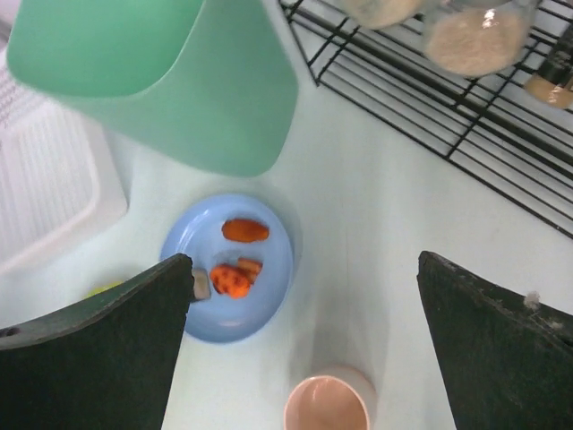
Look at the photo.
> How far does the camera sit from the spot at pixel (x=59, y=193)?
Looks like 0.667 m.
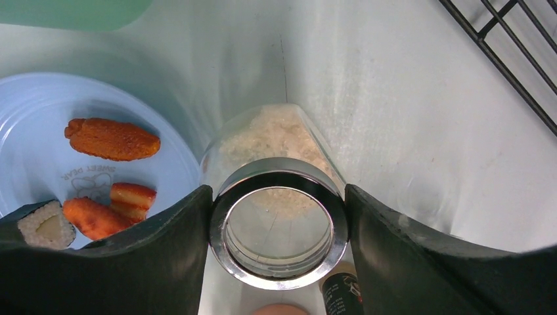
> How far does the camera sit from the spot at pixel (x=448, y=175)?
Looks like 0.243 m.
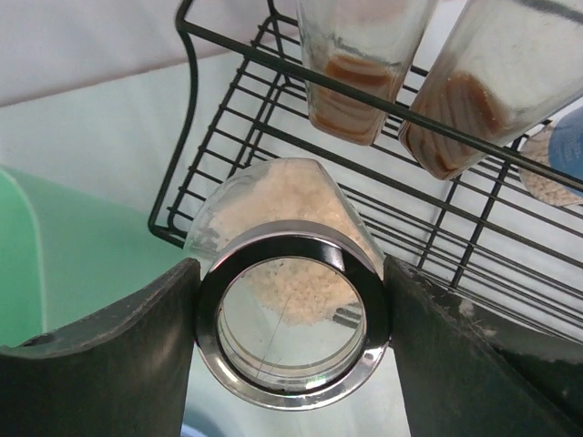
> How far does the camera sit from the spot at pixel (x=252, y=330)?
Looks like 0.134 m.
